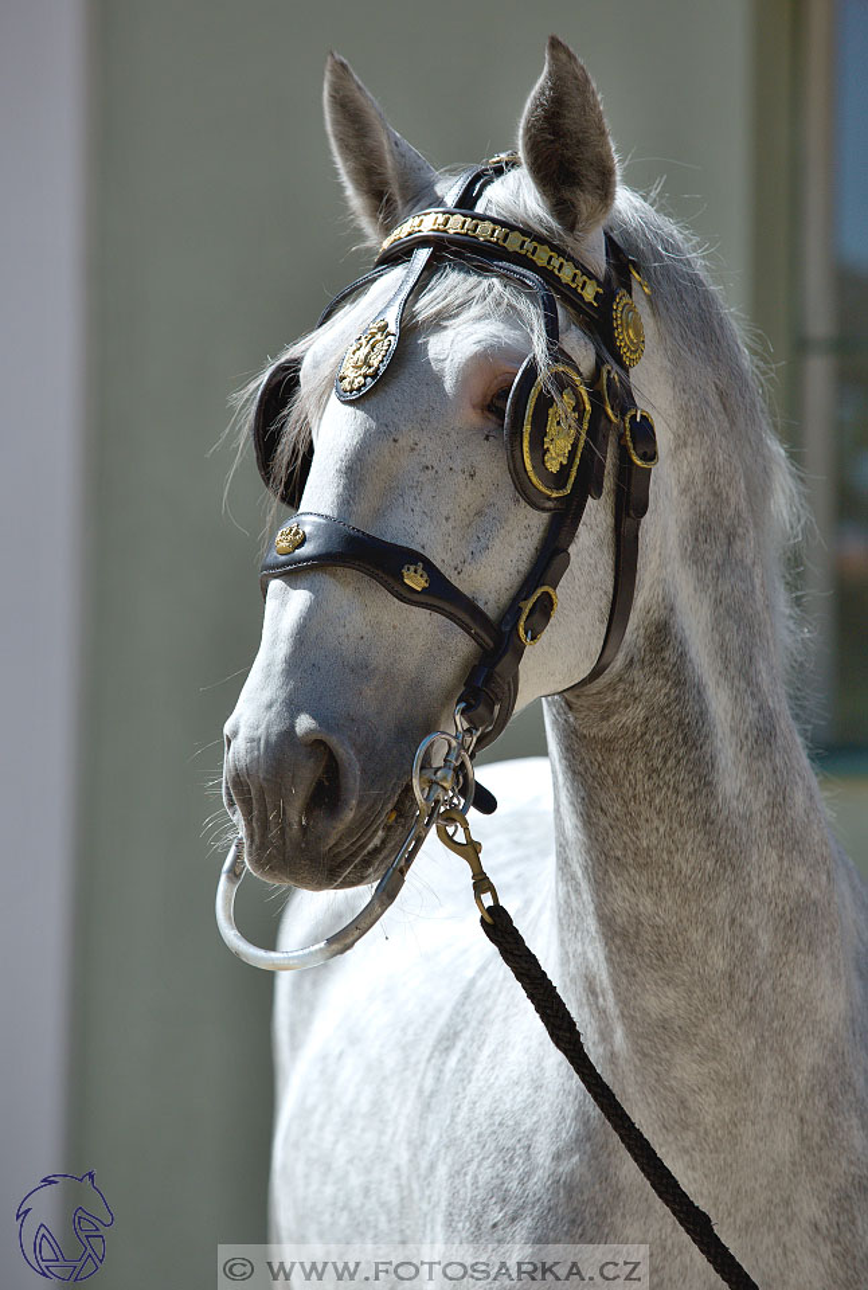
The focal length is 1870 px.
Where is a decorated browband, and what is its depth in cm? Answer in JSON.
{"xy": [499, 251], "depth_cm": 138.0}
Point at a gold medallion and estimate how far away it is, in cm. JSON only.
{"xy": [559, 433], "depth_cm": 132.4}
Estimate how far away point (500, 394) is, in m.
1.332
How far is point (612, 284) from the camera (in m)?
1.410
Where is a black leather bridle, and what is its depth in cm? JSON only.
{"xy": [532, 434], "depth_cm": 130.7}
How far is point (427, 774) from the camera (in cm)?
128.4
